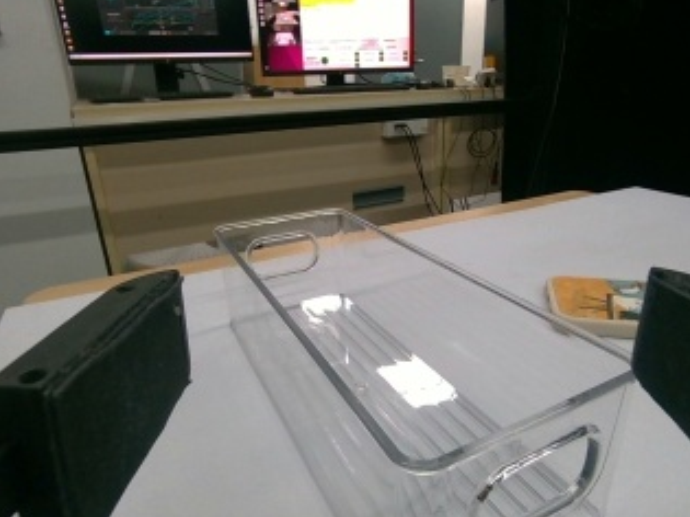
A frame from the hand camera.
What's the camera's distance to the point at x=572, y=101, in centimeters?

146.4 centimeters

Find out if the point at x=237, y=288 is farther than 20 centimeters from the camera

yes

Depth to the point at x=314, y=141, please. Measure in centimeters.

156.2 centimeters

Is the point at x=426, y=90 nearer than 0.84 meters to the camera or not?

no

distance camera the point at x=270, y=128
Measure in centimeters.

117.2 centimeters

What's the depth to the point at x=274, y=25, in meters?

1.748 meters

